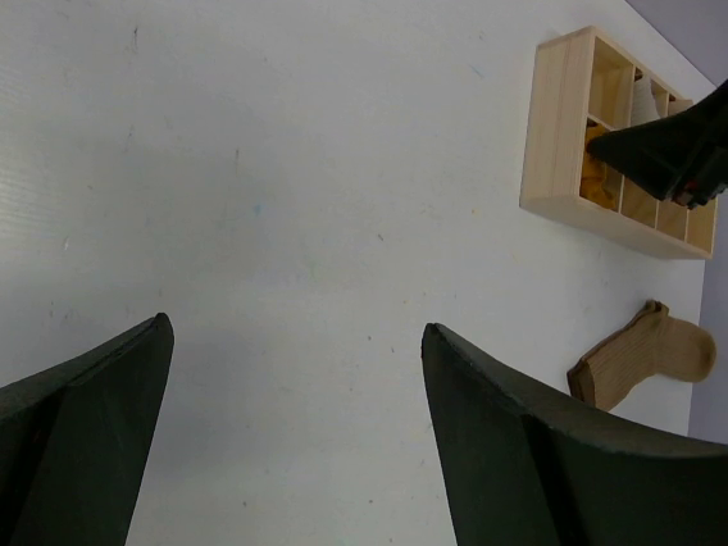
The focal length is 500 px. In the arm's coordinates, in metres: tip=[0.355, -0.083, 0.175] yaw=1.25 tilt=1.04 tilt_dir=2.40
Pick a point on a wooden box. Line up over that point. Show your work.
Wooden box: at (587, 76)
Going straight down, the gripper lands at: (144, 307)
Gap right in the picture ≈ 0.356 m
Gap up in the picture ≈ 0.197 m
Picture right, in the arm's axes = (cos(yaw), sin(yaw)) = (cos(1.25), sin(1.25)) = (0.315, 0.949)
Picture up, in the arm's axes = (-sin(yaw), cos(yaw)) = (-0.949, 0.315)
Move = gap right × picture right + gap up × picture up = 0.356 × (0.315, 0.949) + 0.197 × (-0.949, 0.315) = (-0.075, 0.400) m
Target = tip + move = (0.355, -0.083) + (-0.075, 0.400) = (0.280, 0.317) m
Distance to move = √((-0.075)² + 0.400²) = 0.407 m
Lined up to begin with (within 0.02 m)? 0.407 ≥ 0.02, so no
